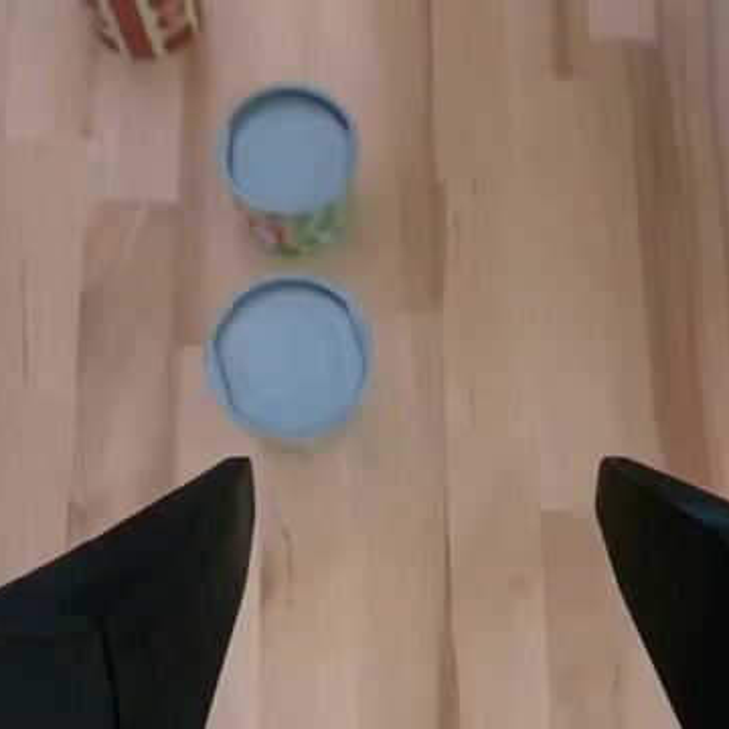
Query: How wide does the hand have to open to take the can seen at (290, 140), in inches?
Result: 2.3
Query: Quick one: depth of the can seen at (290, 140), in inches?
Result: 11.8
